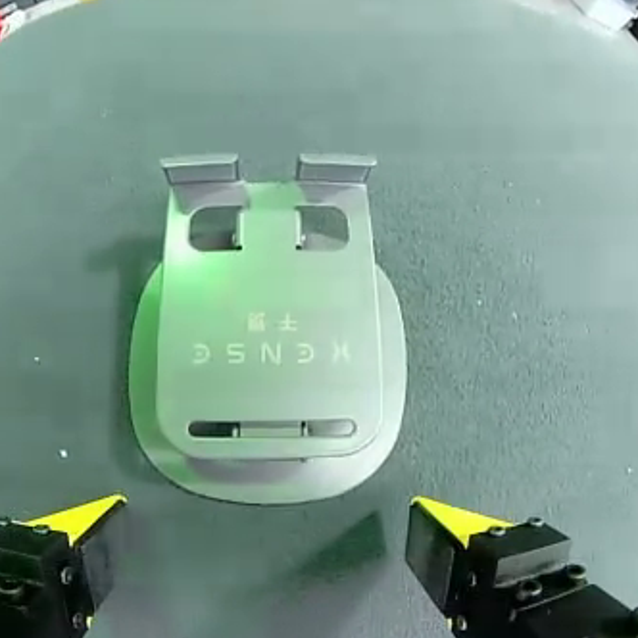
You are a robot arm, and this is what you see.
distance the stand at (x=264, y=341) to the dark table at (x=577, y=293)	5.0 inches
the stand span across	3.3 inches
